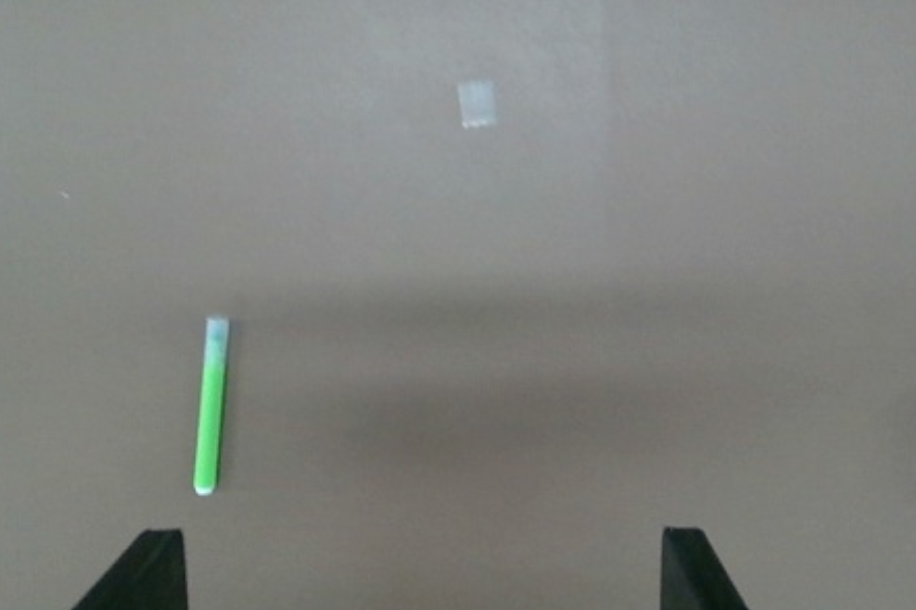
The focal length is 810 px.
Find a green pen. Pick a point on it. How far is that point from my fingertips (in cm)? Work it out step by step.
Where the fingertips would meet: pixel (426, 545), depth ≈ 16.4 cm
Green pen: pixel (217, 325), depth ≈ 58.8 cm
Ahead = object depth - fingertip depth = 58.8 - 16.4 = 42.4 cm
Right of the fingertips ≈ -17.9 cm
Down from the fingertips ≈ 0.0 cm
Distance = √(ahead² + right² + down²) = √(42.4² + (-17.9)² + 0.0²) = 46.0 cm
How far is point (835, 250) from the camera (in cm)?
57.7
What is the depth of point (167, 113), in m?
0.57
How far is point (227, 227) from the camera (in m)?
0.58
